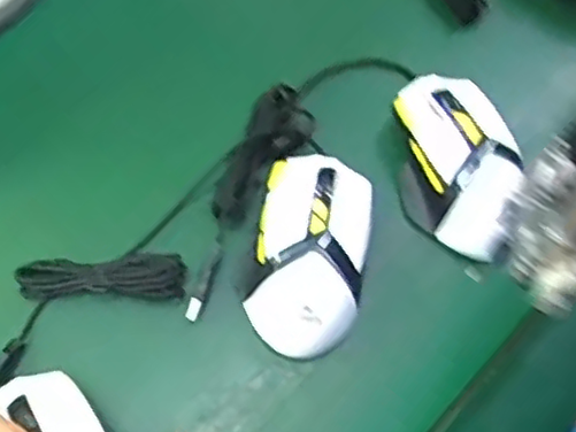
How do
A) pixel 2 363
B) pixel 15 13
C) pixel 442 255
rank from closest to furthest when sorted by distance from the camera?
pixel 2 363
pixel 442 255
pixel 15 13

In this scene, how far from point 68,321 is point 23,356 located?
3.2 centimetres

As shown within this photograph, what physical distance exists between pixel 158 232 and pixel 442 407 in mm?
201

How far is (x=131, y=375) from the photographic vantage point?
1.373 feet

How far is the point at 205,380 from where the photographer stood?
1.374 ft

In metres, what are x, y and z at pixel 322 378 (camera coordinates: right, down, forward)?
(0.020, 0.095, 0.426)

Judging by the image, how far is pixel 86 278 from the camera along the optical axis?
0.430m

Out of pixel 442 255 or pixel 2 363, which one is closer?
pixel 2 363

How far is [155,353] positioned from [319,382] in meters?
0.097

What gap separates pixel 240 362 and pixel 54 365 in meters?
0.107

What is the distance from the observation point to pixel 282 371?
42.4 centimetres

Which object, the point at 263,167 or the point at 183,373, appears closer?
the point at 183,373

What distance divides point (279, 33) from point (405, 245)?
523mm

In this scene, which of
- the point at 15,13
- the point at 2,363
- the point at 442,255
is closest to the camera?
the point at 2,363

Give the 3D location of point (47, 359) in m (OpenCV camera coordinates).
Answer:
(-0.139, 0.083, 0.420)

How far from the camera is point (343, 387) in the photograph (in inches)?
16.79

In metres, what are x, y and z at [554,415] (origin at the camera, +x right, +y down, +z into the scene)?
(0.153, 0.114, 0.419)

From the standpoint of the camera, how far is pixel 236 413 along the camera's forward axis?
0.416 meters

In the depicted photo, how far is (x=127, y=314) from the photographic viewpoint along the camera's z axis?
1.403 feet

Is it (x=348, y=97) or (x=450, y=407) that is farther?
(x=348, y=97)

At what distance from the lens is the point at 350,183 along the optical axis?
458mm

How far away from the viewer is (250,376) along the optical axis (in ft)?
1.380
